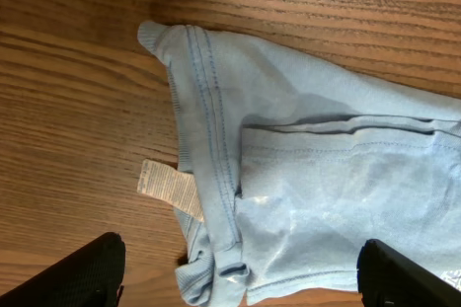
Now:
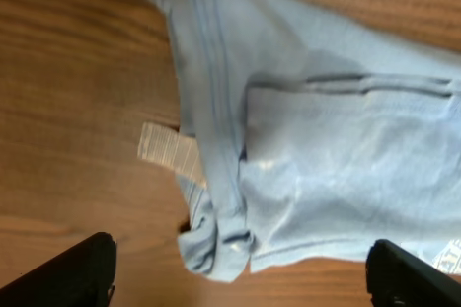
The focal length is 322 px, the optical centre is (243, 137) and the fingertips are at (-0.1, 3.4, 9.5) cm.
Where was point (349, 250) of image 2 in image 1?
[345, 281]
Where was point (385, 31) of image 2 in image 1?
[370, 75]
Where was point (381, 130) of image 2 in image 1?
[370, 166]
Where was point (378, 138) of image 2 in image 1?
[367, 173]
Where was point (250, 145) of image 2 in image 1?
[245, 181]
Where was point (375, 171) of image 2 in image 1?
[366, 204]
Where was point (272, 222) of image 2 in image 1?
[268, 255]
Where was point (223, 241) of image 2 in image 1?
[220, 273]
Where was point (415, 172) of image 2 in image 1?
[404, 205]
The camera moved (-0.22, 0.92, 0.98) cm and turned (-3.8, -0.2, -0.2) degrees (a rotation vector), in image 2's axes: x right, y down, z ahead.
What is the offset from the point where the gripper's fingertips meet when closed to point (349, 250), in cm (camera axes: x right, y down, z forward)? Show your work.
In image 1: (345, 281)
Lens distortion: small
Corrected for the turn = (345, 281) rotated by (3.8, 0.2, 0.2) degrees = (343, 257)
Disparity in y = 257 − 250 = 7 px, too small to triangulate
Estimated depth ≈ 23.8 cm
Right of the camera = (x − centre x) × depth ÷ focal length = (349 − 243) × 23.8 ÷ 322 = 7.8 cm
Down from the camera = (y − centre y) × depth ÷ focal length = (250 − 137) × 23.8 ÷ 322 = 8.4 cm
Offset = (right, down, depth) − fingertips = (7.8, 8.4, 23.8) − (-0.1, 3.4, 9.5) = (7.9, 5.0, 14.3) cm
Between the fingers? no
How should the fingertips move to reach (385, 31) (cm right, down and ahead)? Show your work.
In image 1: (370, 75)
Lens distortion: small
Corrected for the turn = (370, 75) rotated by (3.8, 0.2, 0.2) degrees = (373, 53)
Disparity in y = 53 − 31 = 22 px
Pixels from centre = 53 − 137 = -84 px
Depth = (focal length × move down − pixels from centre × move ahead) ÷ disparity = (322 × 0.92 − (-84) × 0.98) ÷ 22 = (296.24 − (-82.32)) ÷ 22 = 378.56 ÷ 22 = 17.2 cm
Right of the camera = (x − centre x) × depth ÷ focal length = (385 − 243) × 17.2 ÷ 322 = 7.6 cm
Down from the camera = (y − centre y) × depth ÷ focal length = (31 − 137) × 17.2 ÷ 322 = -5.7 cm
Offset = (right, down, depth) − fingertips = (7.6, -5.7, 17.2) − (-0.1, 3.4, 9.5) = (7.7, -9.1, 7.7) cm
Between the fingers? no
